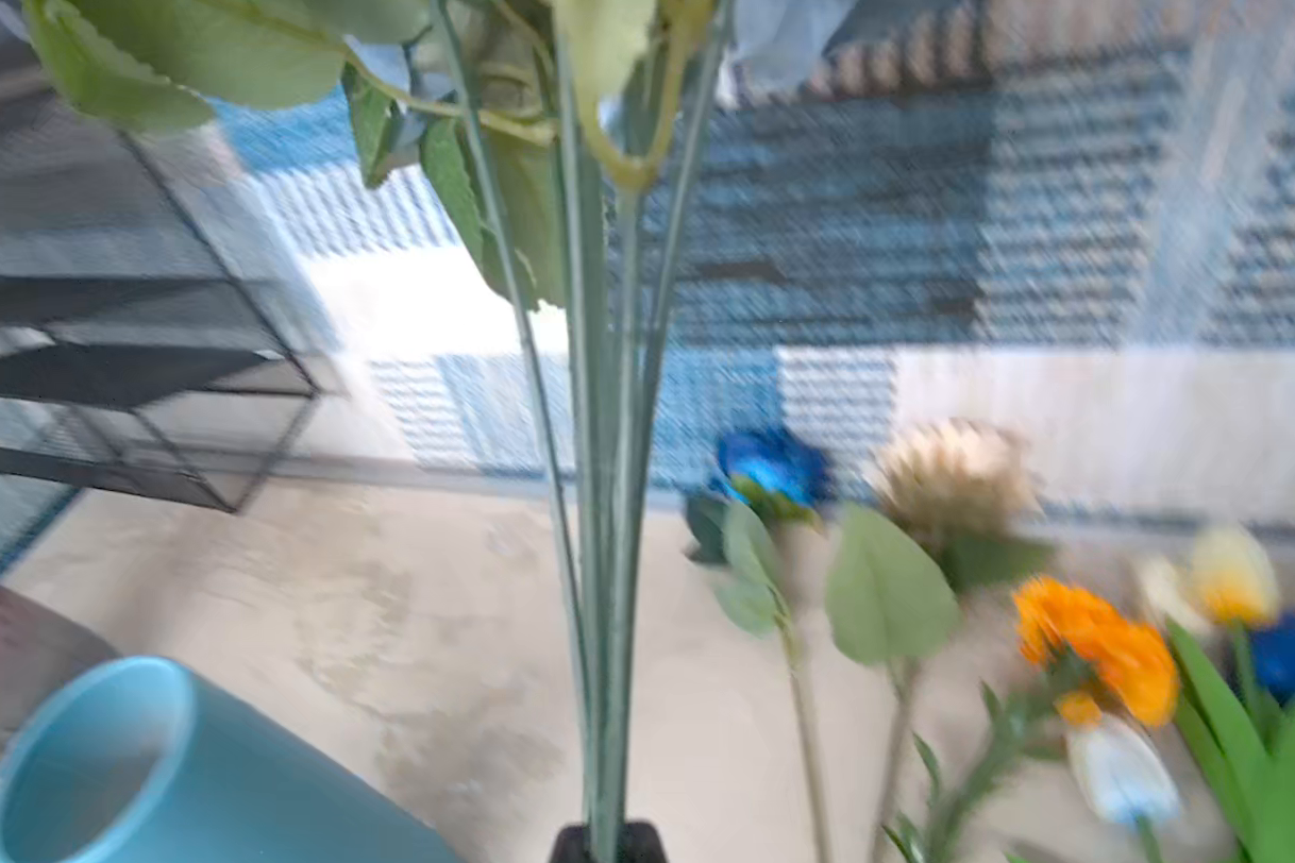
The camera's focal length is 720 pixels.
> How far away from the viewer does the big green leaf @ (889, 602) sit? Use meters. Tell me briefly.
The camera is separated from the big green leaf @ (889, 602) by 0.432 m.
> Please work out how wide the big green leaf @ (889, 602) is. Use meters. Tell me briefly.
The big green leaf @ (889, 602) has a width of 0.069 m.
